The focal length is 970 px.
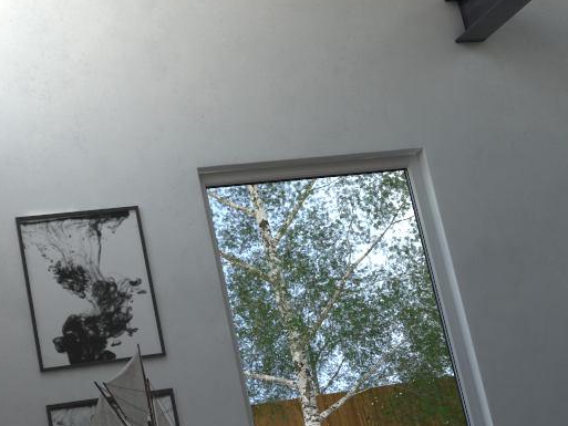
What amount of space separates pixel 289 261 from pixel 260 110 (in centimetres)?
62

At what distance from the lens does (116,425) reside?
2.90 m

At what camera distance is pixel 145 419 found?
2952 millimetres

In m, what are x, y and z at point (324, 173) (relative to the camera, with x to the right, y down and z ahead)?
(0.16, -0.16, 4.08)

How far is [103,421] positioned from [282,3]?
2.05m

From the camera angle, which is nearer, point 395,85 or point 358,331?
point 358,331

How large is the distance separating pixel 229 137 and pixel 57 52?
749 millimetres

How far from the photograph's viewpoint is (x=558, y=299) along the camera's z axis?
421 centimetres

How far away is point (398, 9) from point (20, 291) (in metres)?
2.07

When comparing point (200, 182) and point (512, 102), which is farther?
point (512, 102)

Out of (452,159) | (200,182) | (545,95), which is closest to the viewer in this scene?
(200,182)

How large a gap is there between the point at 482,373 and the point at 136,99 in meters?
1.71

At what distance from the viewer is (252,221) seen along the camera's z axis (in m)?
3.93

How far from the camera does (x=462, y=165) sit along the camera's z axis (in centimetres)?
426

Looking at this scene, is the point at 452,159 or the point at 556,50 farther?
the point at 556,50

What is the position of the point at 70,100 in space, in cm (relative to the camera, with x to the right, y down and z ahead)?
(-81, -44, 370)

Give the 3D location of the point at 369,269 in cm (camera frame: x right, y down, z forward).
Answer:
(33, 23, 405)

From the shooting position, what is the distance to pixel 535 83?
4530mm

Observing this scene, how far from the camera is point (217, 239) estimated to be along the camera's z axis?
3.84 m

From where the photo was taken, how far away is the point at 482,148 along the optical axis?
4321 mm

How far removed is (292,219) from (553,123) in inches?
49.4

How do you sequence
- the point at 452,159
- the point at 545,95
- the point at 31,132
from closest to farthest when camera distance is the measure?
1. the point at 31,132
2. the point at 452,159
3. the point at 545,95

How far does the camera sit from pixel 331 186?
13.5ft
